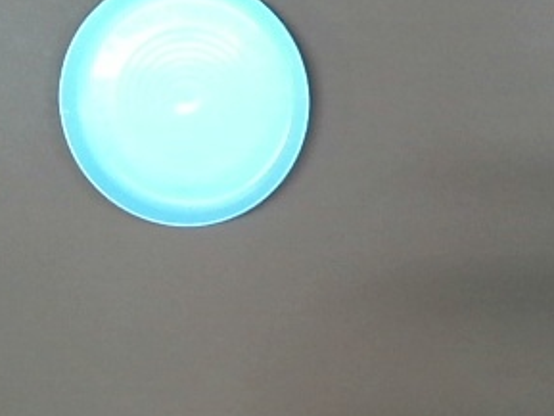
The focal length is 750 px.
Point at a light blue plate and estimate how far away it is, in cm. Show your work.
Pixel: (183, 73)
Endpoints: (94, 10), (273, 189)
Apparent size = √((273 - 94)² + (189 - 10)²) = 253 px
Real size ≈ 18.6 cm
Depth = focal length · real size / apparent size = 750 · 18.6 / 253 = 55.1 cm
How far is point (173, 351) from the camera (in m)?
0.599
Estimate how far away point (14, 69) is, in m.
0.566
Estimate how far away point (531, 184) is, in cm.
57.5
